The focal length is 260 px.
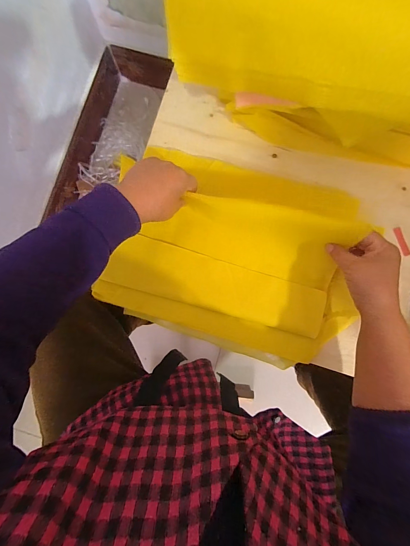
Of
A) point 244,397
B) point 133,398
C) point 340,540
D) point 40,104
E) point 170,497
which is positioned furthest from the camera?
point 244,397

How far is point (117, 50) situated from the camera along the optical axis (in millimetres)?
823

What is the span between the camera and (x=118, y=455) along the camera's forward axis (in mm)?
223

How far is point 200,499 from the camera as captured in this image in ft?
0.612

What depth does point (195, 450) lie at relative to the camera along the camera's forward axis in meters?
0.229

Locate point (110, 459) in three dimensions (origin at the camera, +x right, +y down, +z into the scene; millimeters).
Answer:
(-79, 156, 218)

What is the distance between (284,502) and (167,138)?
501 millimetres

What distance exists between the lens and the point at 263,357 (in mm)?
413

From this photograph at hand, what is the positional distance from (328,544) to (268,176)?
1.380ft

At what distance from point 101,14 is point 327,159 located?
0.768 metres

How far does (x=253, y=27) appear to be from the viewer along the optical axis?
264mm

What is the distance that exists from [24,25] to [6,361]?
2.296ft

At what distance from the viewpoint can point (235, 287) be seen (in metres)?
0.403

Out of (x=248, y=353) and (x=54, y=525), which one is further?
(x=248, y=353)

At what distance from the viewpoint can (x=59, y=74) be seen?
0.676 metres

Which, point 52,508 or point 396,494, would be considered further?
point 396,494

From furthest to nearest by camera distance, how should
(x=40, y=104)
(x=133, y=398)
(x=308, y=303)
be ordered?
1. (x=40, y=104)
2. (x=308, y=303)
3. (x=133, y=398)

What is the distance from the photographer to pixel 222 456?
0.218m

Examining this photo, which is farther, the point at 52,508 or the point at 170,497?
the point at 170,497

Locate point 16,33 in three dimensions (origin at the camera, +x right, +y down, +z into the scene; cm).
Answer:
(-39.0, -49.7, 54.3)

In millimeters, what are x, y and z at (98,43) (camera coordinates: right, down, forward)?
(-314, -675, 773)

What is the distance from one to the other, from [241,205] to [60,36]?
2.212 ft

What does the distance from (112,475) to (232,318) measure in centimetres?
24.9
